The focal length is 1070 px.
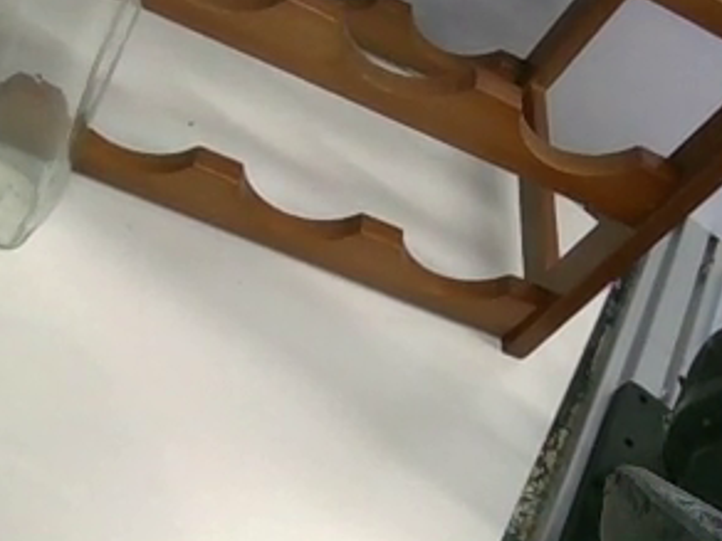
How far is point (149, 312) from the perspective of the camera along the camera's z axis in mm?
528

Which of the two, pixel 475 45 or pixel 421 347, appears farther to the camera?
pixel 475 45

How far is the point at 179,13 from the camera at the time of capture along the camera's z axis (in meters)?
0.48

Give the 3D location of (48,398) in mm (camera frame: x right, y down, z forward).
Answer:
(-141, 58, 470)

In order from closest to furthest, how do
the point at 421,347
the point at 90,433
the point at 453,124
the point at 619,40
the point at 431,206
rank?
the point at 90,433 < the point at 453,124 < the point at 421,347 < the point at 431,206 < the point at 619,40

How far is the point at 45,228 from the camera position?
0.53m

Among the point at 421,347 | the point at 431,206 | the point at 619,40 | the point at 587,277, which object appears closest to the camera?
the point at 587,277

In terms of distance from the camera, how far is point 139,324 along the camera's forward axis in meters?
0.52

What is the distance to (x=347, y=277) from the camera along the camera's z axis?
610 mm

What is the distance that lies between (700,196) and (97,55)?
0.28 m

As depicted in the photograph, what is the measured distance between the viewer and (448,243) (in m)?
0.67

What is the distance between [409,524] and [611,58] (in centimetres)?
41.1

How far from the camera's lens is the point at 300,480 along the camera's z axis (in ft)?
1.68

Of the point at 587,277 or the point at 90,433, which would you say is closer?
the point at 90,433

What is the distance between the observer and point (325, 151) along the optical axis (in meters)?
0.67

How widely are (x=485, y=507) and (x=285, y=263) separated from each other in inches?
6.76

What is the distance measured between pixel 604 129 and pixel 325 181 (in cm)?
27.1

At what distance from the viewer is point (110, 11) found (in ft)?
1.33

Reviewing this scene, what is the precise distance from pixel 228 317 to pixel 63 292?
87 millimetres

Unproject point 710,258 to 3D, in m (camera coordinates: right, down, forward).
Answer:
(0.260, -0.008, 0.816)

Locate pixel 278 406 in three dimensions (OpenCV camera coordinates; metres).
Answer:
(-0.042, 0.069, 0.531)

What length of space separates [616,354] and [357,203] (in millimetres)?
195

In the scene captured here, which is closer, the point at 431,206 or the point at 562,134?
the point at 431,206
